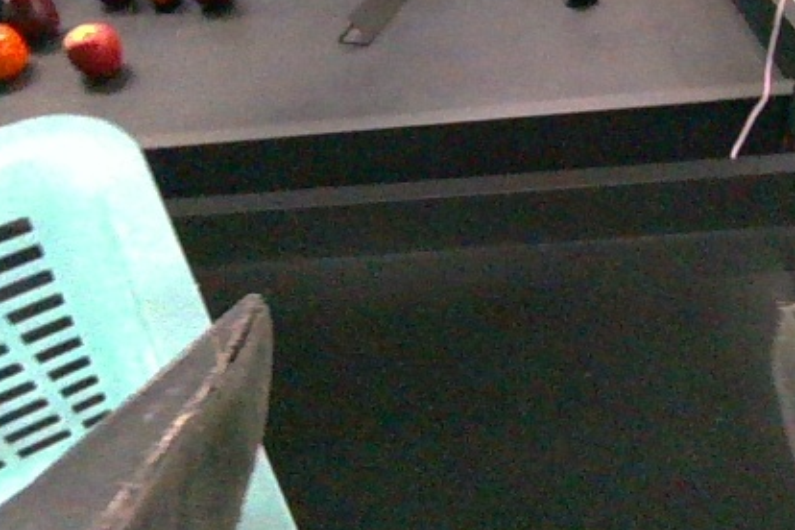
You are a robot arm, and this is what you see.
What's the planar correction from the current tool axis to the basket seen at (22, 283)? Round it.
left: 7 inches; down: 5 inches

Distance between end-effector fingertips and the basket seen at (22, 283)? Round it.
10 inches

